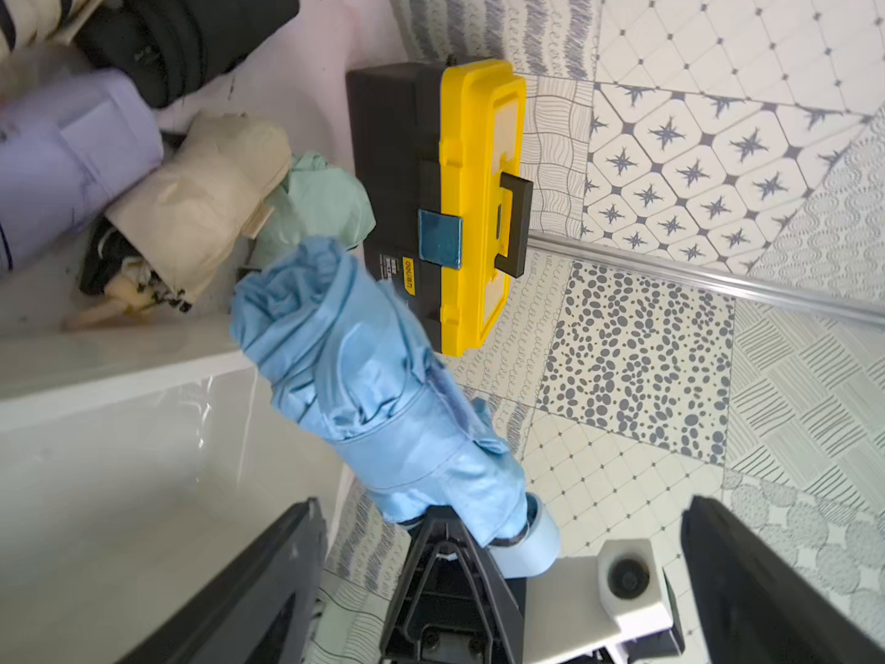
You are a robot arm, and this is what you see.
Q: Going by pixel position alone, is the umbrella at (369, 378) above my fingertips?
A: yes
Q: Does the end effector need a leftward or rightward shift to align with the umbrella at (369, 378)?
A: left
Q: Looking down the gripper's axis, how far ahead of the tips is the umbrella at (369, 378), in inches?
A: approximately 2 inches
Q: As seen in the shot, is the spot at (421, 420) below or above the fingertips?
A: above
